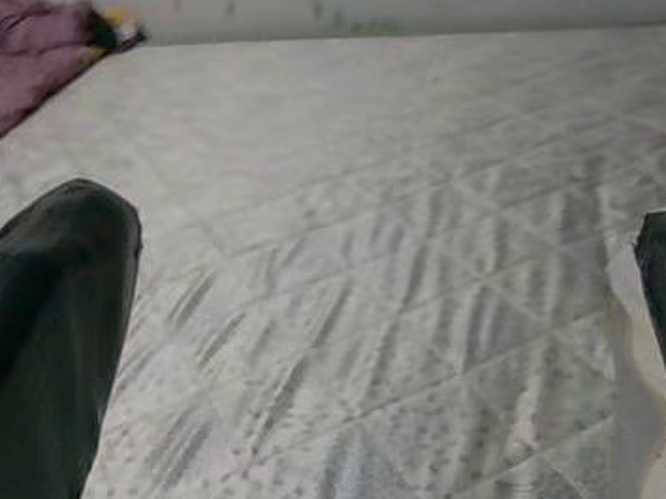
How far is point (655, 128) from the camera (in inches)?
37.20

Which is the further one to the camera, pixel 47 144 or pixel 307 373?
pixel 47 144

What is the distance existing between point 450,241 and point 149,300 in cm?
31.9

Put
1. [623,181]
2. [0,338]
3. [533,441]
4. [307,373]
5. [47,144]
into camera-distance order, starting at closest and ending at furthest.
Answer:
[0,338] → [533,441] → [307,373] → [623,181] → [47,144]

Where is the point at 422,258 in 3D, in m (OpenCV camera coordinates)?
(0.091, 0.009, 0.790)

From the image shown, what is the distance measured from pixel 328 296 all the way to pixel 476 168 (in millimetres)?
285

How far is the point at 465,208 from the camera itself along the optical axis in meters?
0.857

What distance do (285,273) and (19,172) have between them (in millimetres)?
553

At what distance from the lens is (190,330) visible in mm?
747

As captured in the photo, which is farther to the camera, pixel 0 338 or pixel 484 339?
pixel 484 339

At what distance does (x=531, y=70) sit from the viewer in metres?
1.162

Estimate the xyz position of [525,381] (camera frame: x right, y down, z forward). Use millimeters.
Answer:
(156, 106, 630)

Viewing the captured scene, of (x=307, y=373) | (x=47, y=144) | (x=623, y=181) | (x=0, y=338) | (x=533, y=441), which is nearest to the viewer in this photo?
(x=0, y=338)

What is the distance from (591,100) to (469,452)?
63.3cm

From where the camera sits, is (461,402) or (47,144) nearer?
(461,402)

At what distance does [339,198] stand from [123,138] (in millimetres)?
440

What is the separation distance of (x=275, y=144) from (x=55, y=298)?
3.340 feet

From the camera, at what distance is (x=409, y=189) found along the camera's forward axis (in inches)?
35.90

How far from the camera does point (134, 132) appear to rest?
1194mm

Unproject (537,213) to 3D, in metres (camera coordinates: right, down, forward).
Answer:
(0.220, -0.039, 0.826)

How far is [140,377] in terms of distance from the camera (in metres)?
0.700

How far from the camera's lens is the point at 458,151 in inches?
38.27

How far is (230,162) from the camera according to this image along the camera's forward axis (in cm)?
104.6
